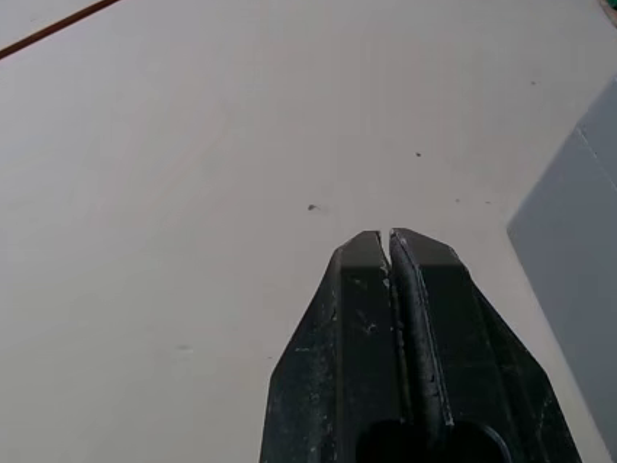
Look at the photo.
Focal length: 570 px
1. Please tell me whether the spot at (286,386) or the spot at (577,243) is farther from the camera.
The spot at (577,243).
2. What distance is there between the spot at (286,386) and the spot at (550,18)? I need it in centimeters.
23.3 centimetres.
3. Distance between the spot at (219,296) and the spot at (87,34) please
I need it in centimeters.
10.4 centimetres.
